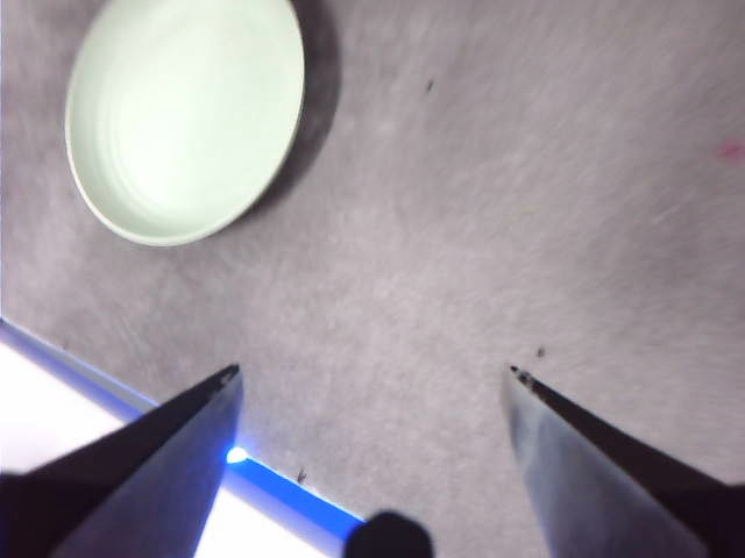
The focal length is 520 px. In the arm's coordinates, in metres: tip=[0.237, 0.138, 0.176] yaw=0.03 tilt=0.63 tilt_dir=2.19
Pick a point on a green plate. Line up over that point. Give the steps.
Green plate: at (187, 116)
Spot straight below the gripper: (490, 365)
Error right in the picture ≈ -0.208 m
Error up in the picture ≈ 0.168 m
Picture right, in the arm's axes = (cos(yaw), sin(yaw)) = (cos(0.03), sin(0.03)) = (1.000, 0.030)
Picture up, in the arm's axes = (-sin(yaw), cos(yaw)) = (-0.030, 1.000)
Move = error right * picture right + error up * picture up = -0.208 * (1.000, 0.030) + 0.168 * (-0.030, 1.000) = (-0.213, 0.162) m
New position = tip + move = (0.237, 0.138) + (-0.213, 0.162) = (0.024, 0.300) m
Distance to move = sqrt((-0.213)^2 + 0.162^2) = 0.268 m
Lined up to begin with (within 0.02 m)? 0.268 >= 0.02, so no
